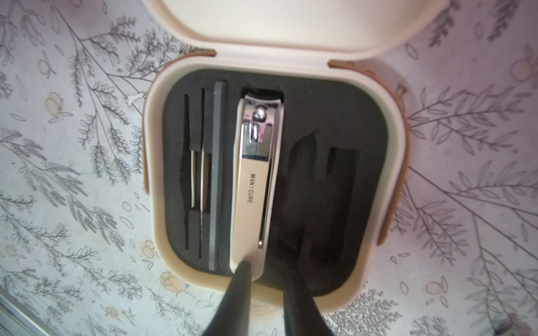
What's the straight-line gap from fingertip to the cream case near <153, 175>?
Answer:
~7.4 cm
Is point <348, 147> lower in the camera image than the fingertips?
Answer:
no
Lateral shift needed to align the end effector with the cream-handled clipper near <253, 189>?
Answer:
left: 0.6 cm
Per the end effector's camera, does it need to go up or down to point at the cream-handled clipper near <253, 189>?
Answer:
up
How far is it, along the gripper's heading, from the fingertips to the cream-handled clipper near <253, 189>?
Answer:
~1.1 cm
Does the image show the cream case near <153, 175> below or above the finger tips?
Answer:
above
